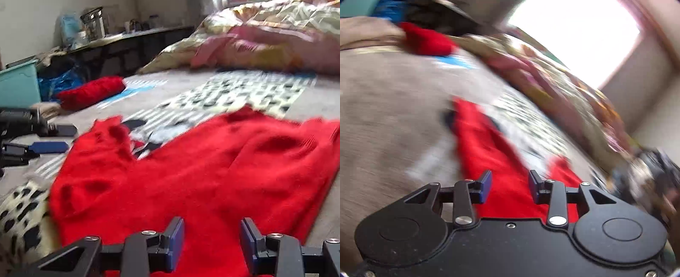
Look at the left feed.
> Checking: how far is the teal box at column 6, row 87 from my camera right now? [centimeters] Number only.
119.2
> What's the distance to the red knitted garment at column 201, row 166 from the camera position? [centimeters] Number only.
29.8
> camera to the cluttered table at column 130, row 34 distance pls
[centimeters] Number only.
159.5
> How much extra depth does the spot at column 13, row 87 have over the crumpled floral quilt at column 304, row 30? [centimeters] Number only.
48.8
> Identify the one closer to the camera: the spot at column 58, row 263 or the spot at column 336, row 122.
spot at column 58, row 263
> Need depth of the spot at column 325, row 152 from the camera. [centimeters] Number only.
25.7
